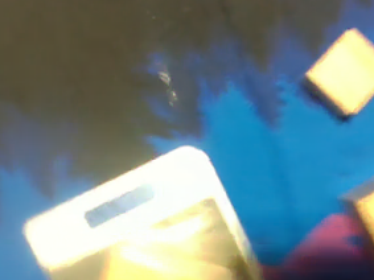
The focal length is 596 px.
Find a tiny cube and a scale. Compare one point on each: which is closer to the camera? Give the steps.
Tiny cube: at (350, 70), depth ≈ 29.6 cm
Scale: at (118, 208), depth ≈ 32.6 cm
Compare the depths: 29.6 < 32.6
Answer: tiny cube
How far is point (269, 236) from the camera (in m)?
0.34
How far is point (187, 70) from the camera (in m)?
0.33
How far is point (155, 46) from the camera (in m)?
0.33
